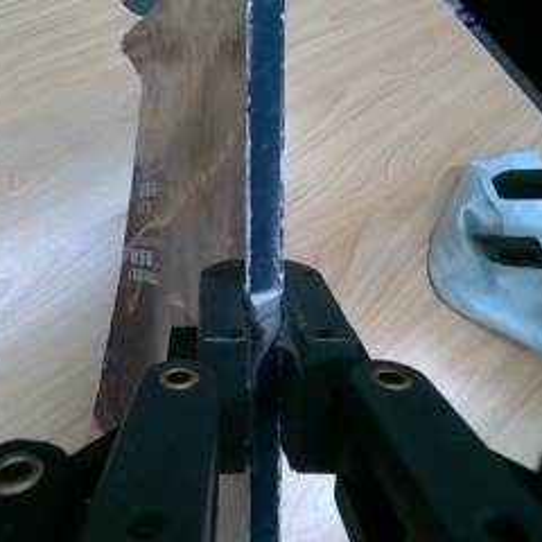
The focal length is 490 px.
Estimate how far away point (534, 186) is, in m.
0.322
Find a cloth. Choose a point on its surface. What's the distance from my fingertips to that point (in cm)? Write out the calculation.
Where the fingertips would meet: at (252, 300), depth ≈ 11.2 cm
Cloth: at (511, 299), depth ≈ 35.3 cm
Ahead = object depth - fingertip depth = 35.3 - 11.2 = 24.1 cm
Right of the fingertips ≈ 21.1 cm
Down from the fingertips ≈ 1.4 cm
Distance = √(ahead² + right² + down²) = √(24.1² + 21.1² + 1.4²) = 32.1 cm
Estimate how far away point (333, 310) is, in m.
0.086
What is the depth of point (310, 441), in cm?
8.0
